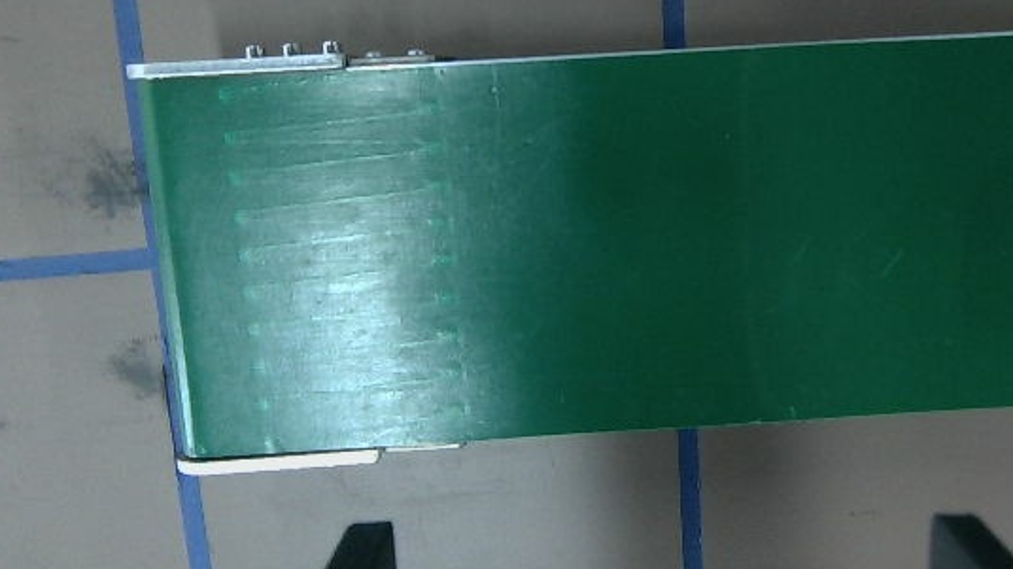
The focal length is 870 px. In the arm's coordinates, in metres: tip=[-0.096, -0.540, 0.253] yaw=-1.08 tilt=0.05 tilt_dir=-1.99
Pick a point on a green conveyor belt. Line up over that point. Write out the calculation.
Green conveyor belt: at (465, 250)
Spot straight below the gripper: (604, 302)
Error right in the image ≈ -0.054 m
Error up in the image ≈ 0.022 m
Image right, in the arm's axes = (cos(yaw), sin(yaw)) = (cos(-1.08), sin(-1.08)) = (0.471, -0.882)
Image up, in the arm's axes = (-sin(yaw), cos(yaw)) = (0.882, 0.471)
Move = error right × image right + error up × image up = -0.054 × (0.471, -0.882) + 0.022 × (0.882, 0.471) = (-0.006, 0.058) m
New position = tip + move = (-0.096, -0.540) + (-0.006, 0.058) = (-0.102, -0.482) m
Distance to move = √((-0.006)² + 0.058²) = 0.058 m
Lined up before moving (within 0.02 m)? 0.058 ≥ 0.02, so no
